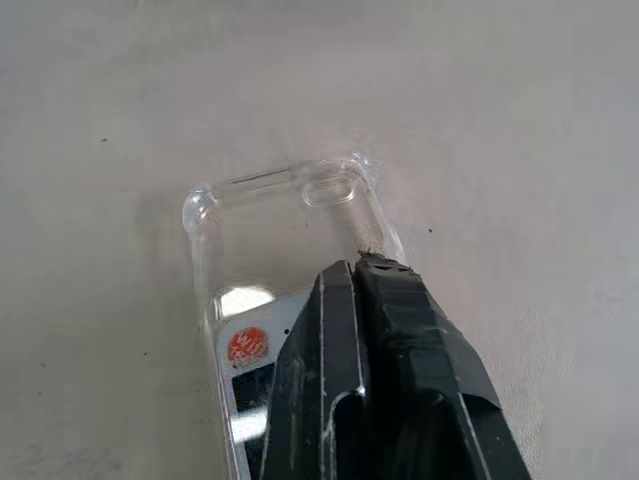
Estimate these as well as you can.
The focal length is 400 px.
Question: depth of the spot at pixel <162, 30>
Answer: About 14.4 cm.

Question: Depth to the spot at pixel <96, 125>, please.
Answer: About 12.8 cm.

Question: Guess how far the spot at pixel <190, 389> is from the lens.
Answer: About 9.4 cm.

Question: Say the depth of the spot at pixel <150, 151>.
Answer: About 12.3 cm.

